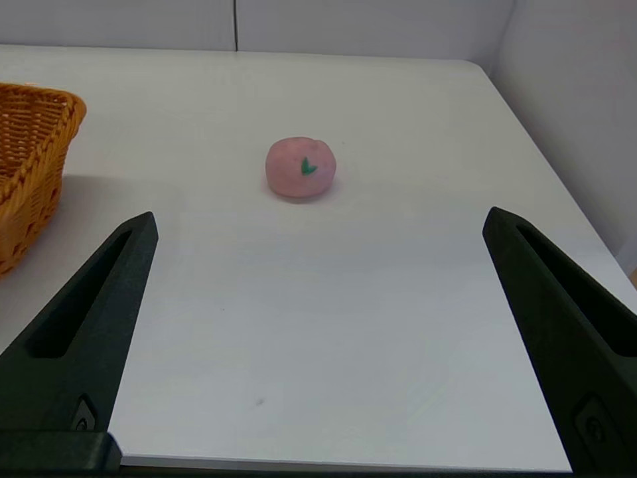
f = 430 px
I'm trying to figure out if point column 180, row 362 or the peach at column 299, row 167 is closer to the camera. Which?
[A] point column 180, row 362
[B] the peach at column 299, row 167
[A] point column 180, row 362
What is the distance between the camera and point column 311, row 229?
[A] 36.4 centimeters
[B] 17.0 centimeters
[A] 36.4 centimeters
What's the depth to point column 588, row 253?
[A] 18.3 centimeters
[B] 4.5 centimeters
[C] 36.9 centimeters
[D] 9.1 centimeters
[C] 36.9 centimeters
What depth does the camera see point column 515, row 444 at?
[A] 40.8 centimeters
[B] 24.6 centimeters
[B] 24.6 centimeters
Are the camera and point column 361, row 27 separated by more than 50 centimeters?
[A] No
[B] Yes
[B] Yes
